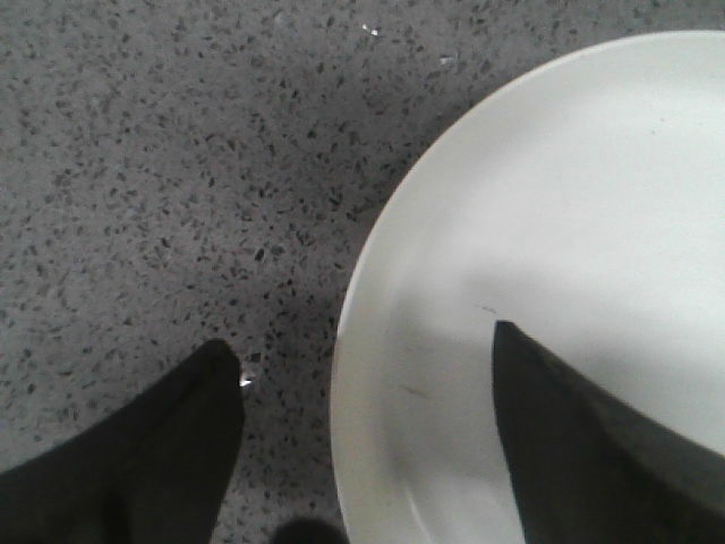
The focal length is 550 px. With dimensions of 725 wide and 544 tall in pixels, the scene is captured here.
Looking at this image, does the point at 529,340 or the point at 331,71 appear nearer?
the point at 529,340

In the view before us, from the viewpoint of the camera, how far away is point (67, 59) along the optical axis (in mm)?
166

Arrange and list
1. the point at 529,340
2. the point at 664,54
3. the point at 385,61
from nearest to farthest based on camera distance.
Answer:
the point at 529,340
the point at 664,54
the point at 385,61

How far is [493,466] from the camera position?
147mm

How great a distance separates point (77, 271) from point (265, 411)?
0.067 m

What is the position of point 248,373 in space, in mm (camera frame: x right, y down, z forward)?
(-32, 35, 154)

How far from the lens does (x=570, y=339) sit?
0.491 feet

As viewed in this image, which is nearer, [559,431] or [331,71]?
[559,431]

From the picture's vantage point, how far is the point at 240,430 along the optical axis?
117 millimetres

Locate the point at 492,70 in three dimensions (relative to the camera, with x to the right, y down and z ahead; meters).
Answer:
(0.037, -0.050, 0.160)

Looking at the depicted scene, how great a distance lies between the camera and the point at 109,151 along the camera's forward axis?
0.162 meters

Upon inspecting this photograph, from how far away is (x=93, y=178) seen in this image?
0.530 feet

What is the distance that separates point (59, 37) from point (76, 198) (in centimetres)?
4.9

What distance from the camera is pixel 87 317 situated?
0.157m

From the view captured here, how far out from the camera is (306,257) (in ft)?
0.513

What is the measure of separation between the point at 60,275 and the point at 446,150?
0.114m

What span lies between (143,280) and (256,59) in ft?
0.235

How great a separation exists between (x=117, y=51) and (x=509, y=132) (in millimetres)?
116

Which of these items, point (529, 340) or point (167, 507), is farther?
point (529, 340)

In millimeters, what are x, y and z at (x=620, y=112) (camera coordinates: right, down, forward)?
(68, -35, 148)

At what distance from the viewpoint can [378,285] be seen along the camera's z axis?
146 mm

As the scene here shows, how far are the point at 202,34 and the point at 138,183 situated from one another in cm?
4.8

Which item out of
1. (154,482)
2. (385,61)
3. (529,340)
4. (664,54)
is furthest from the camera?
(385,61)
